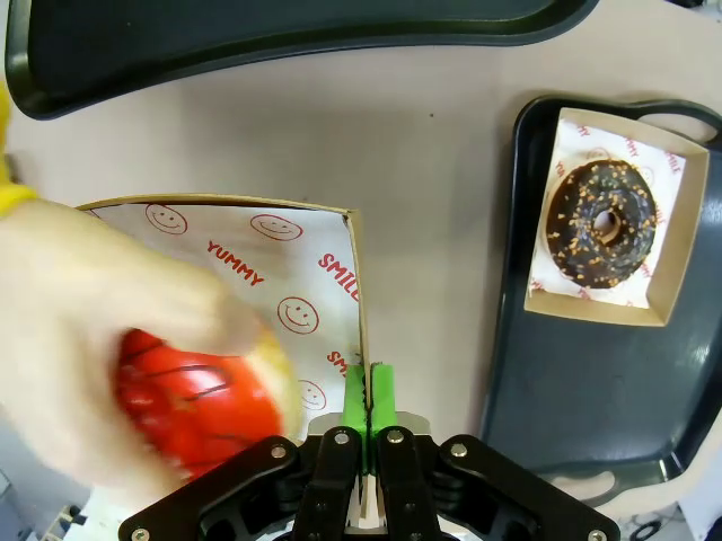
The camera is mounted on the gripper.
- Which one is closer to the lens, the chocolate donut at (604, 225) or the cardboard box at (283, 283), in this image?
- I'd say the cardboard box.
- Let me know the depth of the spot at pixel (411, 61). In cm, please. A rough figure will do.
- 26 cm or so.
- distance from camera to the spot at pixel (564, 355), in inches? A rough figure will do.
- It's about 13 in away.
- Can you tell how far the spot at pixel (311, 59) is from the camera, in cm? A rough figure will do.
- 26 cm.
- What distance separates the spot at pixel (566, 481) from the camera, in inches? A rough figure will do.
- Around 15 in.
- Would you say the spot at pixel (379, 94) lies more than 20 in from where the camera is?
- No
